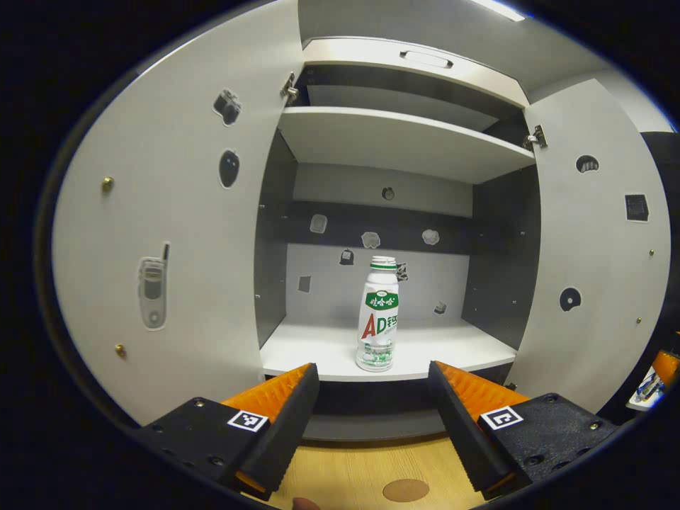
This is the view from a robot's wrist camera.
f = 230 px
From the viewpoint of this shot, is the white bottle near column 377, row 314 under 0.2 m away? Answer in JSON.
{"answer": false}

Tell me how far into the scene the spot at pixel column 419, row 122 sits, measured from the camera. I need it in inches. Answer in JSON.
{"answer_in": 11.3}

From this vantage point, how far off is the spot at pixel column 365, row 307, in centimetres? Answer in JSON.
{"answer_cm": 30.5}

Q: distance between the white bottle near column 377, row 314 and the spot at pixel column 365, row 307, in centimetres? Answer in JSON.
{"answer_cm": 2.2}

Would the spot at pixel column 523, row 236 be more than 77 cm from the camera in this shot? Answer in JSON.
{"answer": false}

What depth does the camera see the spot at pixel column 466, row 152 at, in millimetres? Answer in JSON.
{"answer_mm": 351}

